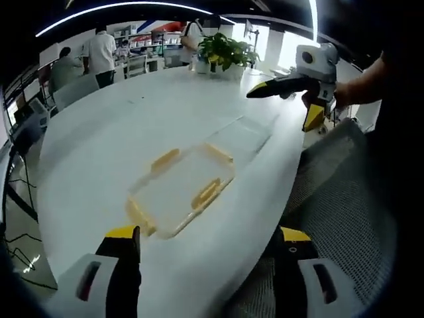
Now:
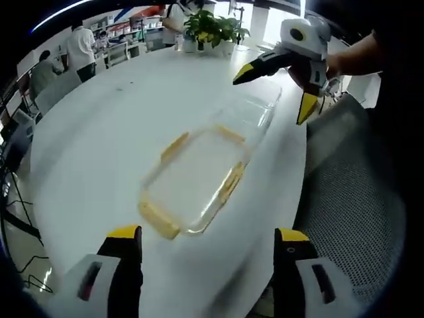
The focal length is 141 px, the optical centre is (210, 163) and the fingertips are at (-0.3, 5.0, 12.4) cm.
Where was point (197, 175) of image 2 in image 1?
[180, 187]
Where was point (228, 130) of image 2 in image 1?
[217, 150]
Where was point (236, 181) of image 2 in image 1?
[214, 195]
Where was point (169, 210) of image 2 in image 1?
[150, 211]
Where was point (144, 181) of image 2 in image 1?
[134, 186]
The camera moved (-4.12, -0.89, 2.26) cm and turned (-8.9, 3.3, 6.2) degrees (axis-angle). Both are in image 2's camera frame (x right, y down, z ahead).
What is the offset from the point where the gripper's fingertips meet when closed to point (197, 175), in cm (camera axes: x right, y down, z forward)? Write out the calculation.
In image 1: (180, 187)
Lens distortion: small
With the camera's turn undone = (180, 187) rotated by (8.9, -3.3, -6.2) degrees = (174, 169)
Shift in x = 174 - 197 = -23 px
Pixels from centre = 174 - 210 = -36 px
Depth = (focal length * move right - pixels from centre * move ahead) / shift = (141 * (-4.12) - (-36) * 2.26) / (-23) = (-580.92 - (-81.36)) / (-23) = -499.56 / (-23) = 21.7 cm
Right of the camera = (x - centre x) * depth / focal length = (197 - 210) * 21.7 / 141 = -2.0 cm
Down from the camera = (y - centre y) * depth / focal length = (175 - 163) * 21.7 / 141 = 1.8 cm
Offset = (right, down, depth) - fingertips = (-2.0, 1.8, 21.7) - (-0.3, 5.0, 12.4) = (-1.7, -3.2, 9.3) cm
Between the fingers? no
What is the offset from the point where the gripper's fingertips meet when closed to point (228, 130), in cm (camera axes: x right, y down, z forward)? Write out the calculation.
In image 1: (217, 150)
Lens distortion: small
With the camera's turn undone = (217, 150) rotated by (8.9, -3.3, -6.2) degrees = (206, 127)
Shift in x = 206 - 228 = -22 px
Pixels from centre = 206 - 210 = -4 px
Depth = (focal length * move right - pixels from centre * move ahead) / shift = (141 * (-4.12) - (-4) * 2.26) / (-22) = (-580.92 - (-9.04)) / (-22) = -571.88 / (-22) = 26.0 cm
Right of the camera ~ 3.5 cm
Down from the camera ~ -6.3 cm
Offset = (right, down, depth) - fingertips = (3.5, -6.3, 26.0) - (-0.3, 5.0, 12.4) = (3.8, -11.3, 13.6) cm
Between the fingers? no
